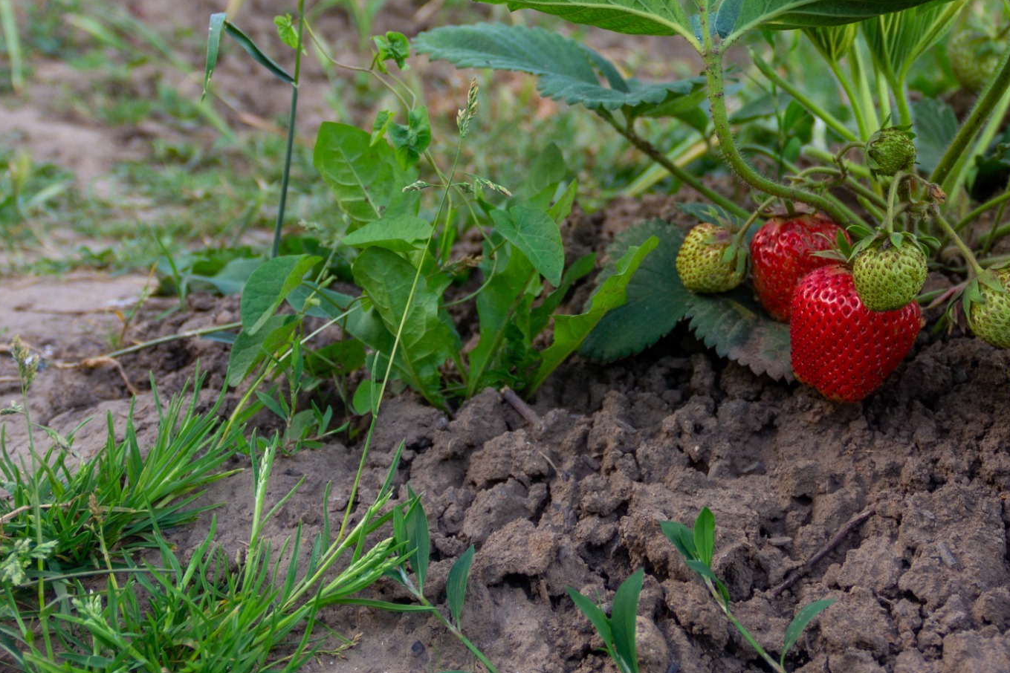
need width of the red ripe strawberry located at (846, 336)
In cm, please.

To grasp the red ripe strawberry located at (846, 336), the gripper must open about 3.1cm.

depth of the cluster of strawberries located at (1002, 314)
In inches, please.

Along the camera's viewing axis, the cluster of strawberries located at (1002, 314) is 11.8in out.

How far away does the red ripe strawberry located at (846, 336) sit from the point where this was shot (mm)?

The distance between the lens and the red ripe strawberry located at (846, 336) is 315mm.

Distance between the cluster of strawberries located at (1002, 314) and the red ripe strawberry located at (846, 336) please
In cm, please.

The vector from the cluster of strawberries located at (1002, 314) to the red ripe strawberry located at (846, 336) has a length of 3.7cm.

